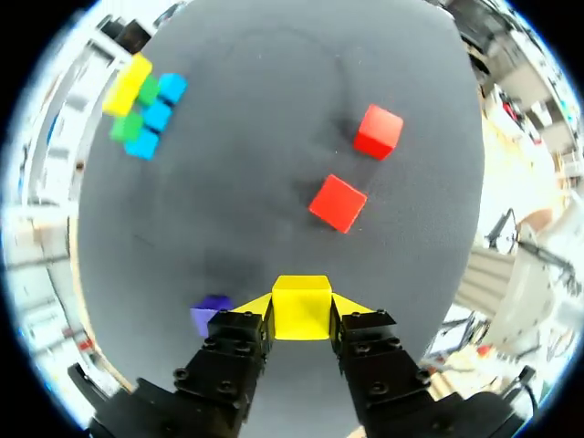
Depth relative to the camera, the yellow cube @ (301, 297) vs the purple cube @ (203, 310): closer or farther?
Closer
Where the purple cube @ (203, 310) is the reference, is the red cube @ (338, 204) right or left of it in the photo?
Right
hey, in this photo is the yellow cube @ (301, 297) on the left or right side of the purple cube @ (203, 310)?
Right
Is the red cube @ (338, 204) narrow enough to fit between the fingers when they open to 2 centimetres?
No
